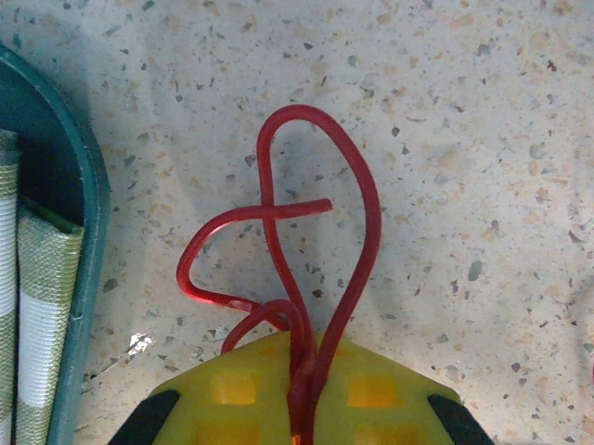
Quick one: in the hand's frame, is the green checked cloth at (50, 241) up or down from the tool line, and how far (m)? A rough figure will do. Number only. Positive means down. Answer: -0.04
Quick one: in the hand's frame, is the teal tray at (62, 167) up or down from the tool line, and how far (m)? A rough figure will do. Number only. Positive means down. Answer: -0.05
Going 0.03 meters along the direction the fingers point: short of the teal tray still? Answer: No
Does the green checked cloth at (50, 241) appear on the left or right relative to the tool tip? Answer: left
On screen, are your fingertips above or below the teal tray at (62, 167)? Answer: Below
